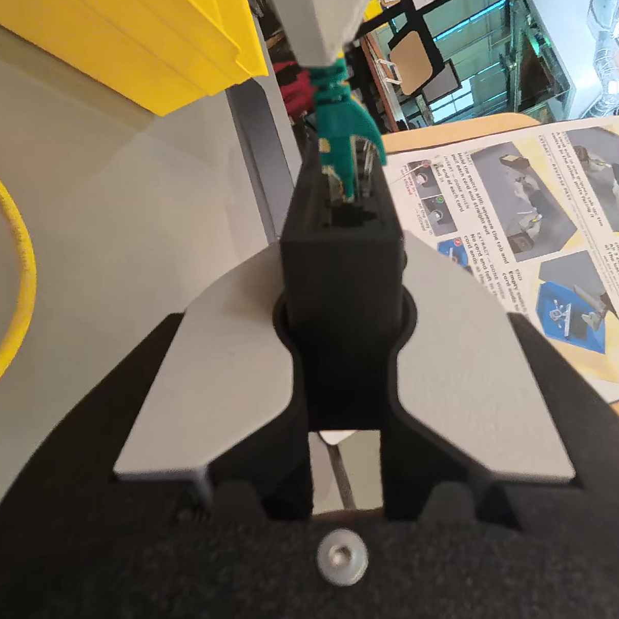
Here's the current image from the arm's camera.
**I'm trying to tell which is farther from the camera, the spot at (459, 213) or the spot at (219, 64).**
The spot at (459, 213)

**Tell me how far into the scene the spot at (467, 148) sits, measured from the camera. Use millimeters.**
400 mm

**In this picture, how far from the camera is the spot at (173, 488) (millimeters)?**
65 mm

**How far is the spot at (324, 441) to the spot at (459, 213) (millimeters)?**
260 mm

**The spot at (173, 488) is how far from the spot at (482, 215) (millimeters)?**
391 mm

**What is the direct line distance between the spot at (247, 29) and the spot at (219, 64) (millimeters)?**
56 mm

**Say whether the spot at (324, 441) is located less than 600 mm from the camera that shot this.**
Yes

